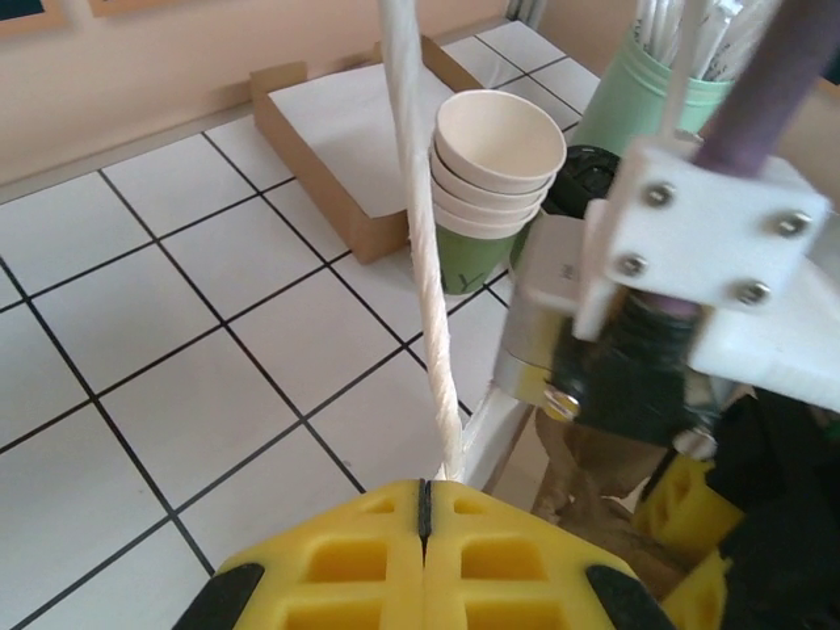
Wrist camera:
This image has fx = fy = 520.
Question: tcp to the brown box near 372,239 along the approach axis, how far
Answer: 34.5 cm in the pointing direction.

Question: So if I just push forward from here, do I pass within 3 cm of the brown box near 372,239? Write 1 for yes and 0 for no.
Answer: 0

